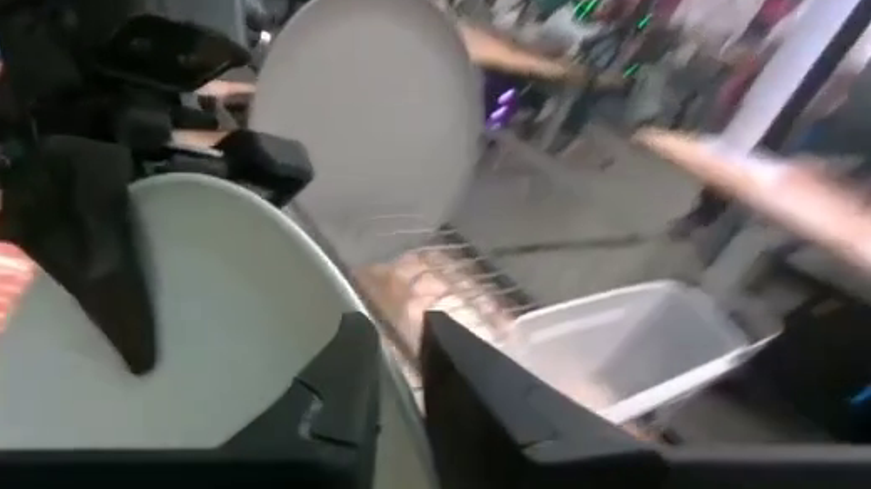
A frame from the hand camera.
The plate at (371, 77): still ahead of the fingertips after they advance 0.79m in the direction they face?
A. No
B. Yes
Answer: A
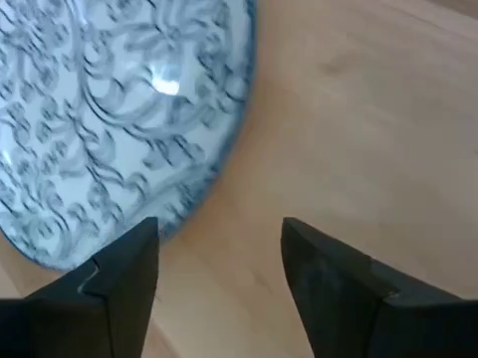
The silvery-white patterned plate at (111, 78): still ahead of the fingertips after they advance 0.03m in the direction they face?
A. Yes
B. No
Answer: A
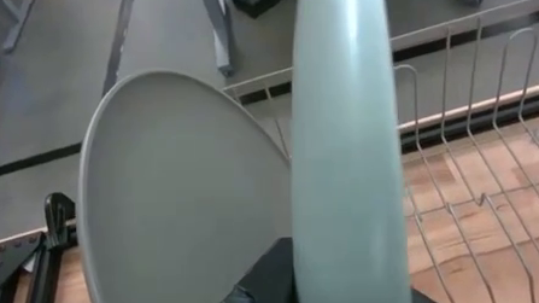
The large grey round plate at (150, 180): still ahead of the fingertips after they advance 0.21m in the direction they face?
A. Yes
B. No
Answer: B
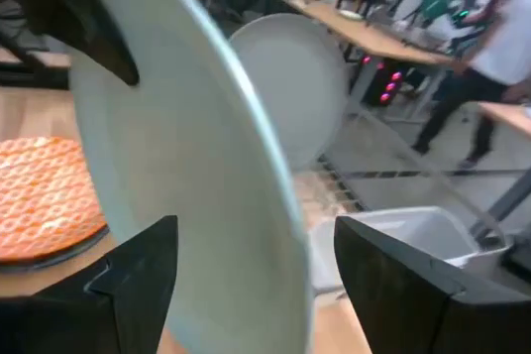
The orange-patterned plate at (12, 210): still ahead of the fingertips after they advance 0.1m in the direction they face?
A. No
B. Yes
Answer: B
